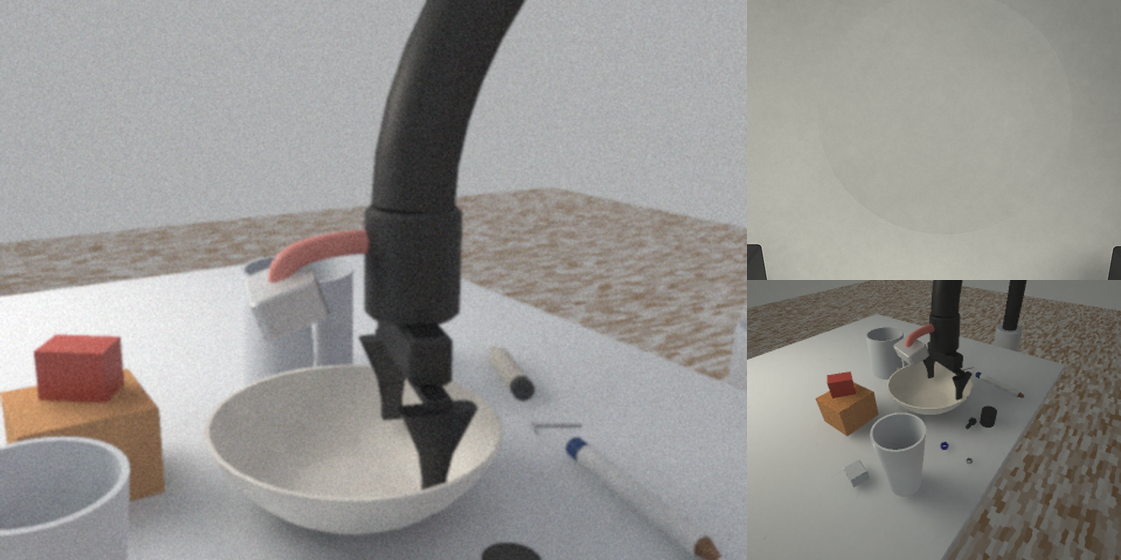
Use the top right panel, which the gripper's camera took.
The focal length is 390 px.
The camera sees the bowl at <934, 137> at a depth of 12.1 cm.
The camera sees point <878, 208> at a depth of 13.0 cm.
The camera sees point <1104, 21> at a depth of 10.4 cm.
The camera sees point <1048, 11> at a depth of 10.7 cm.
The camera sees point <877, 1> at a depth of 10.7 cm.
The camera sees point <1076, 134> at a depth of 11.9 cm.
